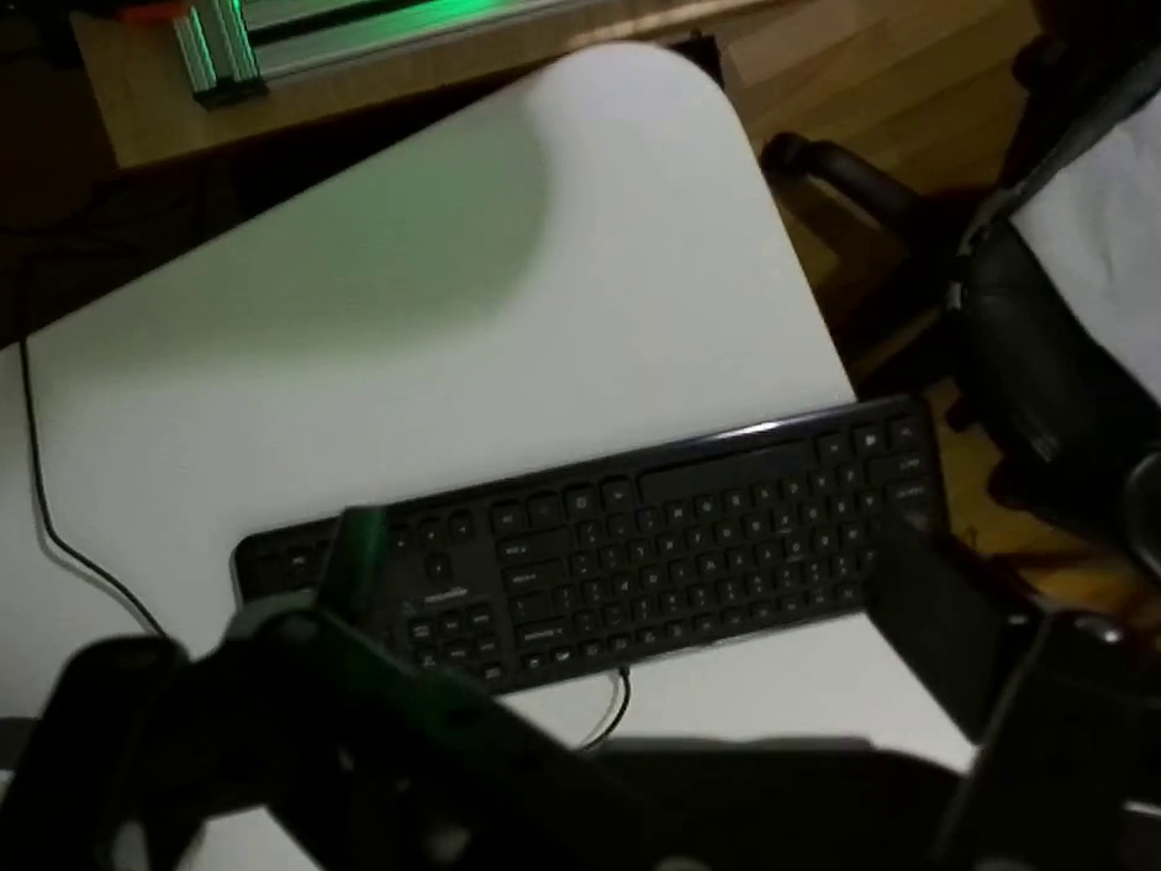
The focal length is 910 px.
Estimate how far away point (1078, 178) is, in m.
0.857
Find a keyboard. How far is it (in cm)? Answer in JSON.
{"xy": [590, 565], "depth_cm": 57.3}
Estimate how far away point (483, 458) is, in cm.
57.2
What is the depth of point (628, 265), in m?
0.557
